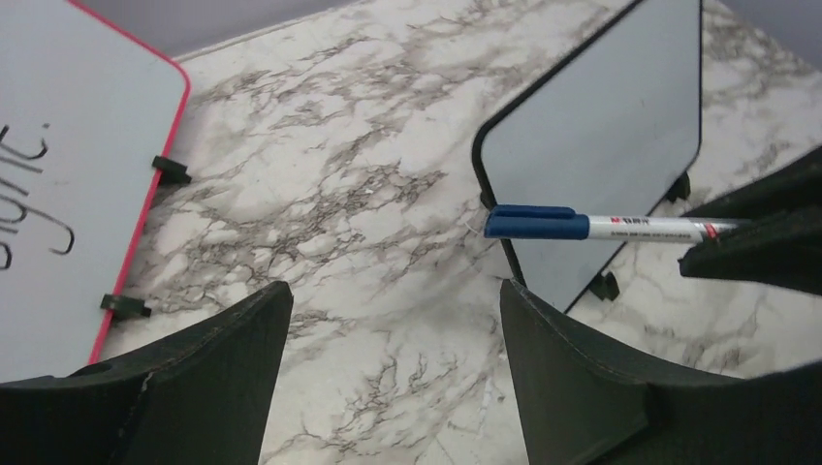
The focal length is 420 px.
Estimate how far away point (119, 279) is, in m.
0.38
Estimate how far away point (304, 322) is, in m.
0.40
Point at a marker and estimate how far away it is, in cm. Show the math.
Position in the image: (518, 222)
Opposite edges: (487, 221), (733, 228)
Apparent span = sqrt((733 - 487)^2 + (228 - 221)^2) = 246 px
Actual span: about 9.5 cm
Distance from the camera = focal length * actual span / apparent span = 420 * 9.5 / 246 = 16.2 cm
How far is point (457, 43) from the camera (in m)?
0.58
